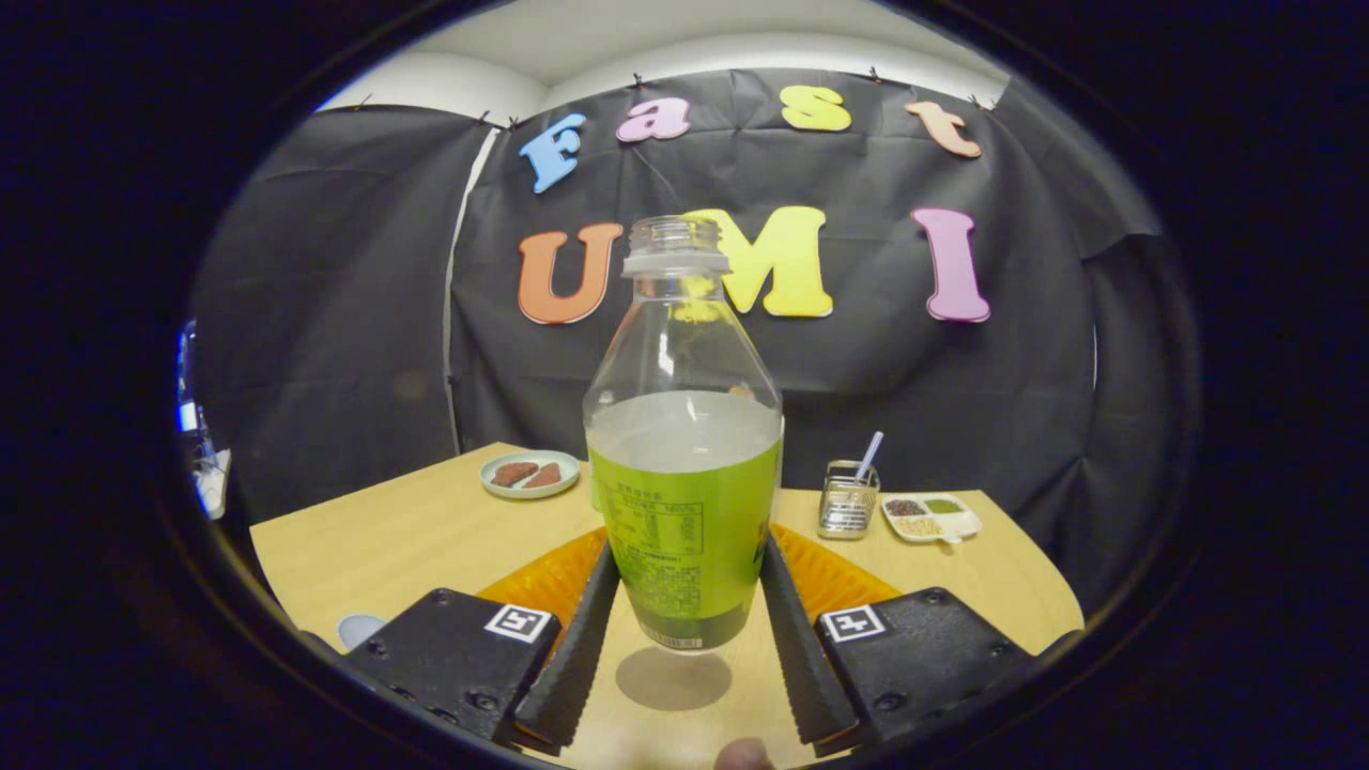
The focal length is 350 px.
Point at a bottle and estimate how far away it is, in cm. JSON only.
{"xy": [681, 399], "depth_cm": 9.2}
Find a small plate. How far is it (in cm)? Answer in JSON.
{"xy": [539, 456], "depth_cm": 69.6}
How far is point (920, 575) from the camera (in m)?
0.307
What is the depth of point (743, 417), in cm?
9.5
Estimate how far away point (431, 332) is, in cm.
83.5
